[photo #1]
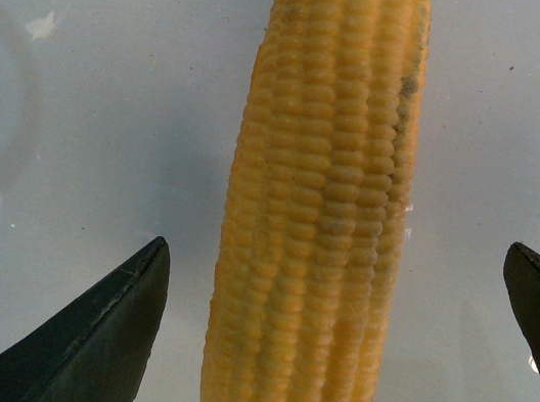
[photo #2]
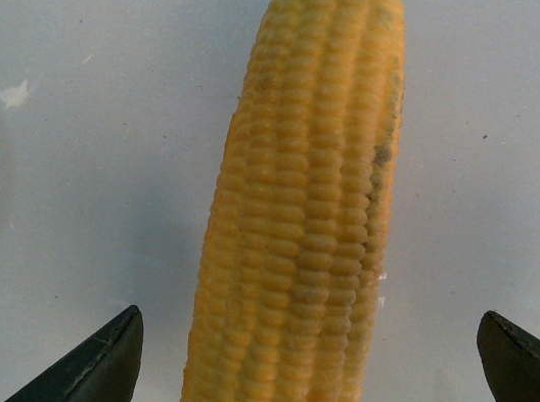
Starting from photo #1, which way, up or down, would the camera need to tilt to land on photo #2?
up
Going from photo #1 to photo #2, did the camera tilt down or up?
up
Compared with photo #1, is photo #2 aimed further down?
no
